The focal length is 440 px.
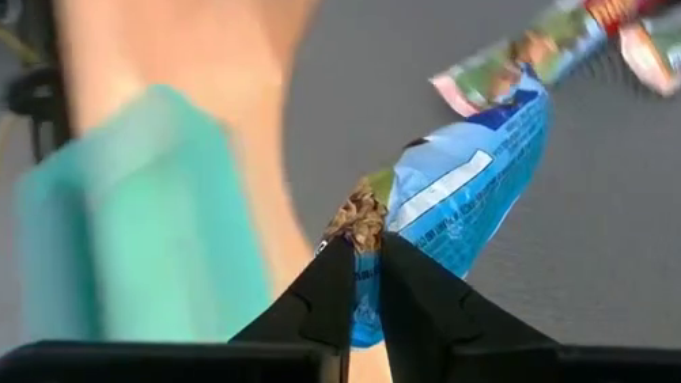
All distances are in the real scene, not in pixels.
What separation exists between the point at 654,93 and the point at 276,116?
0.799ft

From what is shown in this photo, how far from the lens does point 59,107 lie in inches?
18.09

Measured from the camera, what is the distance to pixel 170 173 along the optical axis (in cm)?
38.3

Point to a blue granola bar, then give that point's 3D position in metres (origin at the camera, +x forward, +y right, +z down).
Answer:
(466, 184), at (0.130, 0.036, -0.002)

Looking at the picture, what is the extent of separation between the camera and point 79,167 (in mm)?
377

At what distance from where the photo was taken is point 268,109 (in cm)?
35.5

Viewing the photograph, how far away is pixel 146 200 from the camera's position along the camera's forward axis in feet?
1.27

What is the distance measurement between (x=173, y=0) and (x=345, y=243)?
0.42 metres

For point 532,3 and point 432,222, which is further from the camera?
point 532,3

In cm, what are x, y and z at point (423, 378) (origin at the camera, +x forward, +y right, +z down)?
(6.7, 1.2, 2.8)

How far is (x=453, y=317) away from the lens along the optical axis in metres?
0.07

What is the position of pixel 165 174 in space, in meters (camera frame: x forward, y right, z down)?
(0.385, -0.159, -0.015)

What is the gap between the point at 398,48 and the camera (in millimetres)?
317

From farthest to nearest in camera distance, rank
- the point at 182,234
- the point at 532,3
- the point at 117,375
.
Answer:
1. the point at 182,234
2. the point at 532,3
3. the point at 117,375

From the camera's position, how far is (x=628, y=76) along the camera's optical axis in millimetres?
256

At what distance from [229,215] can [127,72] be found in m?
0.21

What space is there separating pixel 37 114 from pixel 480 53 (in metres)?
0.49

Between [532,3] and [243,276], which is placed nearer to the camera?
[532,3]
